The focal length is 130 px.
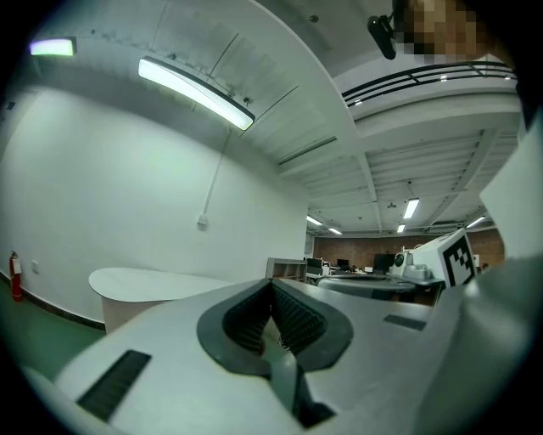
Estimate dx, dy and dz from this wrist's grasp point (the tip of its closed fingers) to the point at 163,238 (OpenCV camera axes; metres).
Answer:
(-1.029, 0.138, 0.889)

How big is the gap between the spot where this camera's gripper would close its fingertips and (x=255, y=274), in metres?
1.740

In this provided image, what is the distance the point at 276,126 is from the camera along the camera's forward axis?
1.437m

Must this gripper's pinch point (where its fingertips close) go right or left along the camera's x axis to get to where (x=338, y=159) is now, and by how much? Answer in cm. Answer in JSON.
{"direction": "right", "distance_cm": 108.6}

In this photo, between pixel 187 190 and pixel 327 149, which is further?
pixel 327 149

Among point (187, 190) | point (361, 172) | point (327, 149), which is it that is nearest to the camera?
point (187, 190)

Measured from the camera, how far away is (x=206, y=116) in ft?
4.376

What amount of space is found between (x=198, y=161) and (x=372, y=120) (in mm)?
2016

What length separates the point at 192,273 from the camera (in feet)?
3.748

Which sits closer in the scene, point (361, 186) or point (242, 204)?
point (242, 204)

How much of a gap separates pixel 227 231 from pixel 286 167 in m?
1.397

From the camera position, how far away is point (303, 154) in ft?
5.938

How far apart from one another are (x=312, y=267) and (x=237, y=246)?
10.928 feet

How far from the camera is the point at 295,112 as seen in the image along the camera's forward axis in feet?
3.958

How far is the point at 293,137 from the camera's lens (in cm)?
156.0

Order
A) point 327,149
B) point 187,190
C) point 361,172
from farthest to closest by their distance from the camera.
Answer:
point 361,172 → point 327,149 → point 187,190

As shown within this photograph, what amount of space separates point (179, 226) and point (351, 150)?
6.939 feet

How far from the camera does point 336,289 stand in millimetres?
111

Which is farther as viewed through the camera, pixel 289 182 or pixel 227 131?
pixel 289 182

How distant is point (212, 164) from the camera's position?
1.392m

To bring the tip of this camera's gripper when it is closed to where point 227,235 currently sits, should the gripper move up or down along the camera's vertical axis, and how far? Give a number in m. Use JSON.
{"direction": "down", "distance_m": 0.155}

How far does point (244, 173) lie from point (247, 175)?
0.044 metres

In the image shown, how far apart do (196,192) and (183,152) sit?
48.4 centimetres

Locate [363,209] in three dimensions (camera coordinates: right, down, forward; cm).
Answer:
(277.1, -26.3, 334.7)

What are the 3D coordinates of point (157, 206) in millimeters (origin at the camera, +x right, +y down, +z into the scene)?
(-1080, -108, 981)

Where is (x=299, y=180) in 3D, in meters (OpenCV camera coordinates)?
(0.592, -0.796, 2.606)

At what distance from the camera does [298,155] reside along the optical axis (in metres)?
1.885
